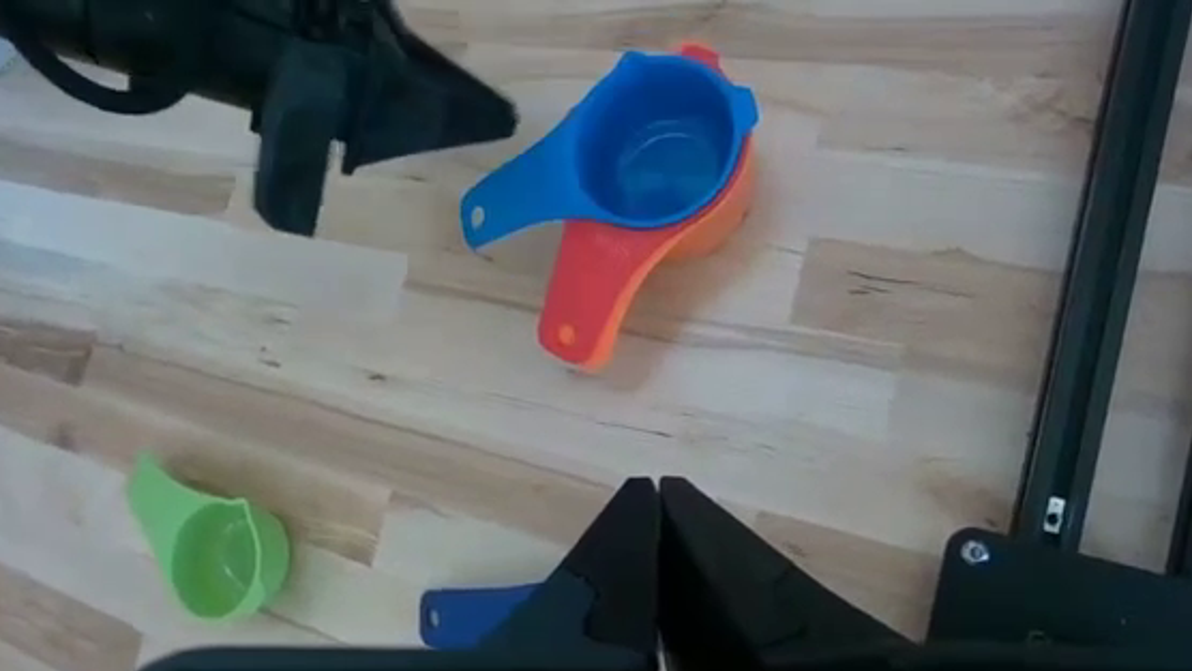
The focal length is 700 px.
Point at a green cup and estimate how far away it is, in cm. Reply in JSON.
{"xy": [219, 539], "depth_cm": 40.4}
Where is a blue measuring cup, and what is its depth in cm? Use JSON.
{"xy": [629, 168], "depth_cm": 32.5}
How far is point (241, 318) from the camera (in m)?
0.438
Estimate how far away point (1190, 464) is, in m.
0.269
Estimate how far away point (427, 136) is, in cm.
27.9
